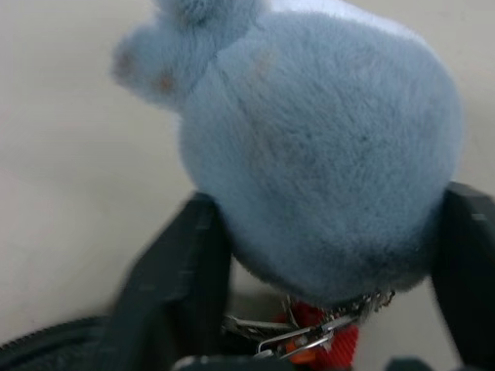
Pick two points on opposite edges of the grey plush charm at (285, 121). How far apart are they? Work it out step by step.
Physical span ≈ 5.8 cm
Opposite edges: (232, 240), (341, 1)
Span in the image = √((341 - 232)² + (240 - 1)²) = 263 px
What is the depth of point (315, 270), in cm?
7.8
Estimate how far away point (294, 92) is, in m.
0.073
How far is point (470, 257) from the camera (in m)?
0.073
